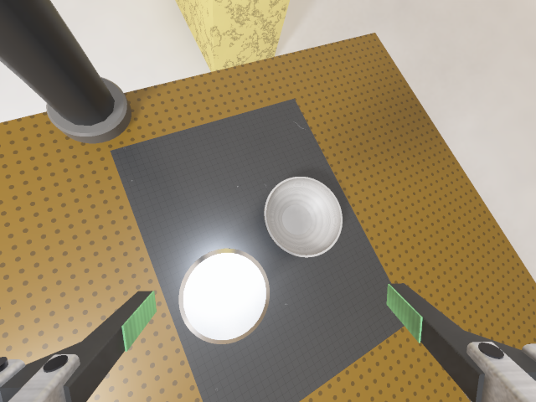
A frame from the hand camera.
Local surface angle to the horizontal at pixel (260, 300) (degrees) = 0
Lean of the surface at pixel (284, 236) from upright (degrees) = 55
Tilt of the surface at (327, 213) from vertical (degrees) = 45
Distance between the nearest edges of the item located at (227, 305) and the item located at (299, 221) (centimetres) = 4.0
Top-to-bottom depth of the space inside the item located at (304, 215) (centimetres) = 3.1
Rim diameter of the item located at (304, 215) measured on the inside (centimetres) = 10.1
